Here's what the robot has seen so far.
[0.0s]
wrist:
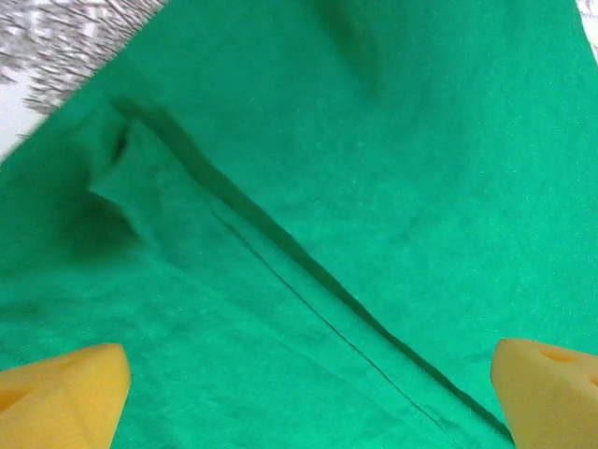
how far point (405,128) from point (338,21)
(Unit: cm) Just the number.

5.6

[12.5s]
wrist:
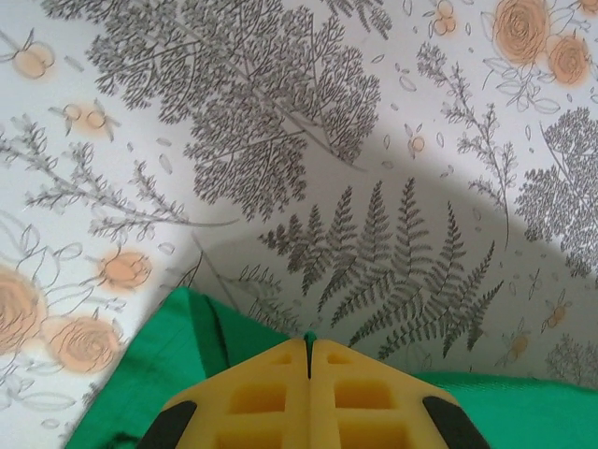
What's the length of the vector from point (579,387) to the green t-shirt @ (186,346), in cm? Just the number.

28.2

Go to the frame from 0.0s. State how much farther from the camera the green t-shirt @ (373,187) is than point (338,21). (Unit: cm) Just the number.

2.2

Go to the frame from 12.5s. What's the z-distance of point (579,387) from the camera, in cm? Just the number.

26.5

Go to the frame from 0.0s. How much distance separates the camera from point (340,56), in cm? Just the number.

14.9

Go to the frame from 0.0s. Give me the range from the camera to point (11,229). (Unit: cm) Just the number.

10.8

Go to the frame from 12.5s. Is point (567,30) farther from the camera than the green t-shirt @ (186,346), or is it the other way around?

point (567,30)

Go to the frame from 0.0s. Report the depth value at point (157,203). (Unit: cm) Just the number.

12.6

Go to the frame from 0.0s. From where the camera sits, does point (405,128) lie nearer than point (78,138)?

No

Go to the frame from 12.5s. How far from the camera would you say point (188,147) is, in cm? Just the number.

16.7

